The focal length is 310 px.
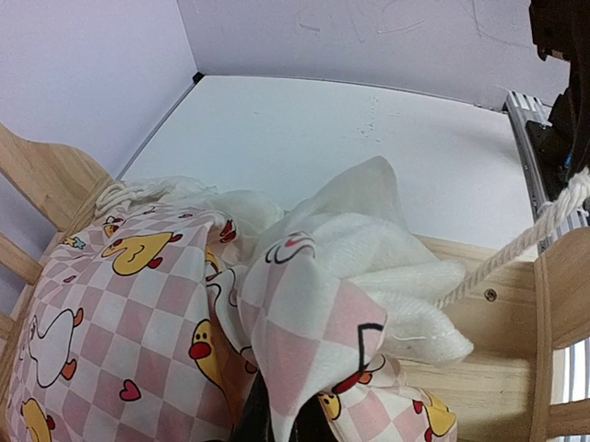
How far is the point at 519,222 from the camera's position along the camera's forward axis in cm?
38.0

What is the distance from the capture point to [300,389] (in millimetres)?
73

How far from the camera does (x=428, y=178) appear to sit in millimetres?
447

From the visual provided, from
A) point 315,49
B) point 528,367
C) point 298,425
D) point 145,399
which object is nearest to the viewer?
point 298,425

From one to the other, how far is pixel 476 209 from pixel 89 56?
0.67 meters

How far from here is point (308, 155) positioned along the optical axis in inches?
19.69

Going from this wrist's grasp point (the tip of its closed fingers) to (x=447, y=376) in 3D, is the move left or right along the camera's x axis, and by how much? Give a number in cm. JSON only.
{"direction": "right", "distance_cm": 12.9}

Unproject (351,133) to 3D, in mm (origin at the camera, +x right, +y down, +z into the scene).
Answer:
(113, -143, 522)

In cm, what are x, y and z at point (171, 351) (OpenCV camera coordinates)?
(-4.4, 5.1, 10.6)

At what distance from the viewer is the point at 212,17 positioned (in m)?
0.60

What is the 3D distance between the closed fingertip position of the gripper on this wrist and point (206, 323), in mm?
38

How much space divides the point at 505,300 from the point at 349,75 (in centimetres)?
56.1

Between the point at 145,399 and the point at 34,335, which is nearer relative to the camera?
the point at 145,399

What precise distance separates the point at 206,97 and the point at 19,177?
0.47 metres

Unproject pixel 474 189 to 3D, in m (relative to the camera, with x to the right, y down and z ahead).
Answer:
(0.290, -0.041, 0.425)

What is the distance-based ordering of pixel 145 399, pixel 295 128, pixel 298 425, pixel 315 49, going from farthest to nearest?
pixel 315 49
pixel 295 128
pixel 145 399
pixel 298 425

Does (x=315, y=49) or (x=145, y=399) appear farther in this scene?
(x=315, y=49)

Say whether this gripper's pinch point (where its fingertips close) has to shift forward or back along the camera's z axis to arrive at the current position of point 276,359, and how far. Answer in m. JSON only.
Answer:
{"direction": "back", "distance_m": 0.018}

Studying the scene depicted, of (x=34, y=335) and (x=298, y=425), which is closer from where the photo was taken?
(x=298, y=425)

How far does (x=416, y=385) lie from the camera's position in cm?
20.4

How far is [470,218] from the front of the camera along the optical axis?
396 mm

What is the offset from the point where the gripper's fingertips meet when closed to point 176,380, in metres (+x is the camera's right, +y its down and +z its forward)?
(-0.040, 0.008, 0.007)

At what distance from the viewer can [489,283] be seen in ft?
0.80

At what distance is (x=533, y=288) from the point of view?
0.762ft

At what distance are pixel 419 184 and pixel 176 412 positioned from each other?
438 millimetres

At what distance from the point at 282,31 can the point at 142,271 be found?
62.9 centimetres

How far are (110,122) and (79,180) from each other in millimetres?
231
